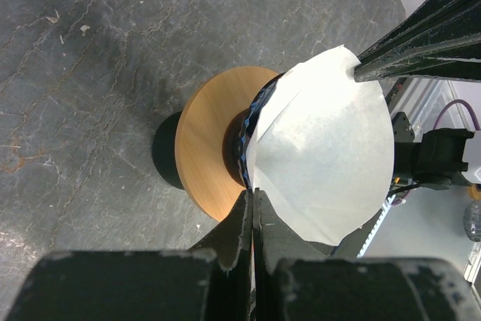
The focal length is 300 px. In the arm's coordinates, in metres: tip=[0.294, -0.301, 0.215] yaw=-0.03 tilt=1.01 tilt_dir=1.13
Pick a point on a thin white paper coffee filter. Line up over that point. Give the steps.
Thin white paper coffee filter: at (320, 155)
Spot straight below the gripper: (202, 186)
Offset right in the image: about 0.061 m
Offset up in the image: about 0.020 m
Image right, in the arm's axes = (cos(yaw), sin(yaw)) = (cos(-0.03), sin(-0.03)) = (1.000, -0.030)
Image up, in the arm's axes = (-sin(yaw), cos(yaw)) = (0.030, 1.000)
Move = offset right * image right + offset up * image up = 0.061 * (1.000, -0.030) + 0.020 * (0.030, 1.000) = (0.062, 0.018) m
New position = tip + move = (0.294, -0.301) + (0.062, 0.018) = (0.356, -0.283) m
Length of the move = sqrt(0.062^2 + 0.018^2) = 0.065 m
Lined up before the move (within 0.02 m)? 0.065 >= 0.02, so no
